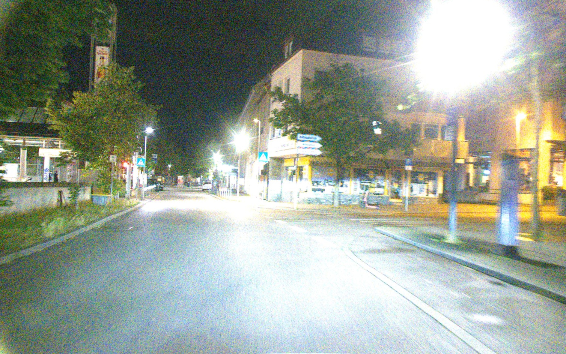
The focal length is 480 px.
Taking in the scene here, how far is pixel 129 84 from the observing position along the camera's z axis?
23570 mm

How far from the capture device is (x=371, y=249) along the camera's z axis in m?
10.3

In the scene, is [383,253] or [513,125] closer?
[383,253]

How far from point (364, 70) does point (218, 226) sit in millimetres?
16332

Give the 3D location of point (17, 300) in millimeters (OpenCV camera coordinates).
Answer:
(-3258, 1436, 5980)

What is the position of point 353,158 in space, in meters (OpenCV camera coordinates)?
(4.28, -1.08, 29.16)

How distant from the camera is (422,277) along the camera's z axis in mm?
7355

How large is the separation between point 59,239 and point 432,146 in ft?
88.2

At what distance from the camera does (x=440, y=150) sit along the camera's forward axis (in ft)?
108

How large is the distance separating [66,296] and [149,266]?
83.9 inches

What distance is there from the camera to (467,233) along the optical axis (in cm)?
1284

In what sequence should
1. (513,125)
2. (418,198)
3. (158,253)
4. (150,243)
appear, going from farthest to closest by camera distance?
(513,125)
(418,198)
(150,243)
(158,253)

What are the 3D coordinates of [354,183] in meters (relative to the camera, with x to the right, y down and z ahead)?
(5.06, 0.43, 33.95)

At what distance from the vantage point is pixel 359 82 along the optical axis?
2936 centimetres

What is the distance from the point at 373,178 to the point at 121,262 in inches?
1085

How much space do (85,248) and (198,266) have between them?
10.4 feet

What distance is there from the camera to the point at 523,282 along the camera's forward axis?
7.04 metres

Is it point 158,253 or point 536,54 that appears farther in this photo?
point 536,54

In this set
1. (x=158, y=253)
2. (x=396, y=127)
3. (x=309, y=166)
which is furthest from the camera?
(x=309, y=166)

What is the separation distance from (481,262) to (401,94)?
26.5m

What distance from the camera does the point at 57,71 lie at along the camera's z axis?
1144cm

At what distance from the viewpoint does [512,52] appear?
1254cm

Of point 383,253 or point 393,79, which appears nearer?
point 383,253
